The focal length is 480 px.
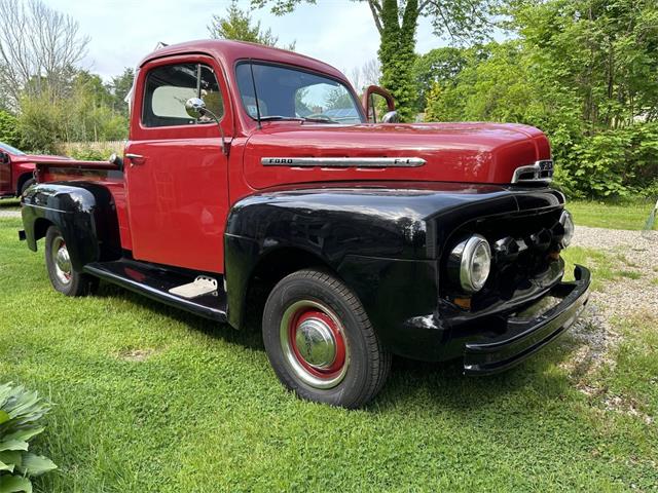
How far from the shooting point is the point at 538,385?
267 centimetres

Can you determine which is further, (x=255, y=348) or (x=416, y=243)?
(x=255, y=348)

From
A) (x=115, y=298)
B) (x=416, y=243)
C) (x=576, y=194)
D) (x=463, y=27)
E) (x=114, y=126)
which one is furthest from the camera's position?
(x=114, y=126)

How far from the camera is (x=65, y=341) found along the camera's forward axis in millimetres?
3273

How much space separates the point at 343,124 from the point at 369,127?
1.58 ft

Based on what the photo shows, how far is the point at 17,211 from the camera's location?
1040cm

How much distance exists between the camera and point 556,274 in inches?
113

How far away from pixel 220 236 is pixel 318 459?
1569 millimetres

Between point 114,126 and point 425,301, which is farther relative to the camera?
point 114,126

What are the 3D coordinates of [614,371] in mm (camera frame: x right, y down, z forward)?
(1719, 753, 2871)

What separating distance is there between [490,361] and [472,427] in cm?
49

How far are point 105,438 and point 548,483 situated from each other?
6.35 ft

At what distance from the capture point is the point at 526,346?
218 centimetres

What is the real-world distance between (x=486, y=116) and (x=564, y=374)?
15.2m

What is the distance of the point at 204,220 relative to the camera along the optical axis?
125 inches

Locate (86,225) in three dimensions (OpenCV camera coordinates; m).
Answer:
(-1.98, -0.17, 3.90)

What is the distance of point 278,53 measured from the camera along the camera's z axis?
3389 millimetres

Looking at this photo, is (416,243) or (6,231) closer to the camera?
(416,243)

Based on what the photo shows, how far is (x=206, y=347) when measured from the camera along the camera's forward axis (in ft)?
10.6

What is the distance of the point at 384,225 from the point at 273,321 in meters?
0.89

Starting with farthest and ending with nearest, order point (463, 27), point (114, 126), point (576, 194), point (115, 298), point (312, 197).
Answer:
point (114, 126)
point (463, 27)
point (576, 194)
point (115, 298)
point (312, 197)

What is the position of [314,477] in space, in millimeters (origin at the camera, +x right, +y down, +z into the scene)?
(-62, 952, 1966)

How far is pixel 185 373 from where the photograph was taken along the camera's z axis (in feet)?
9.37
